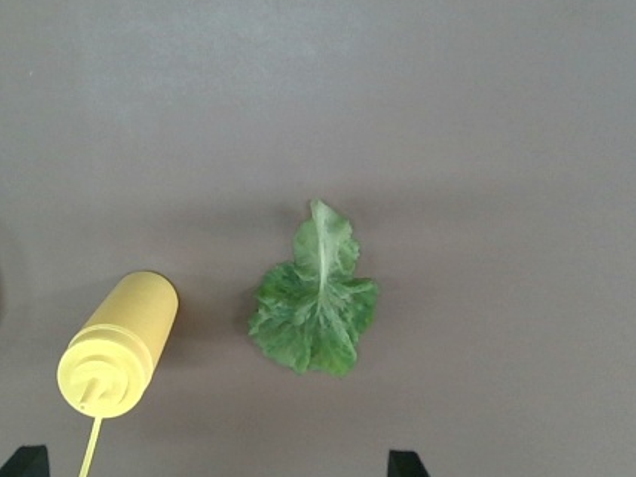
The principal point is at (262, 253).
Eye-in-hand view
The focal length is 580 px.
where is the yellow squeeze bottle relative to the camera? answer as x, y, z in m, using x right, y down, z forward.
Answer:
(-0.104, 0.074, 0.388)
Estimate where the leaf is relative to the camera in 3D, returning x, y, z in m with axes x right, y down, z forward.
Answer:
(0.045, 0.064, 0.547)
